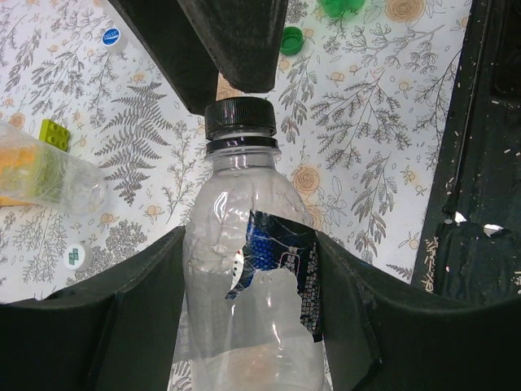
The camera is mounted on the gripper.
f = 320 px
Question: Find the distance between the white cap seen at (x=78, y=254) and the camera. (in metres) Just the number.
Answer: 0.347

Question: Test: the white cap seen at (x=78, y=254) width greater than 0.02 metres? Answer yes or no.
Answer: Yes.

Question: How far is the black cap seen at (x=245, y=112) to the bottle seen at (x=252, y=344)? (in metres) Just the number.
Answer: 0.083

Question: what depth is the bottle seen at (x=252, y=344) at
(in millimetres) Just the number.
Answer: 105

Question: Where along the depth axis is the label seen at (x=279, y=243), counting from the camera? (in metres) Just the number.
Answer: 0.108

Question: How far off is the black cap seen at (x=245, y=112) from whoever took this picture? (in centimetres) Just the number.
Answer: 12.2

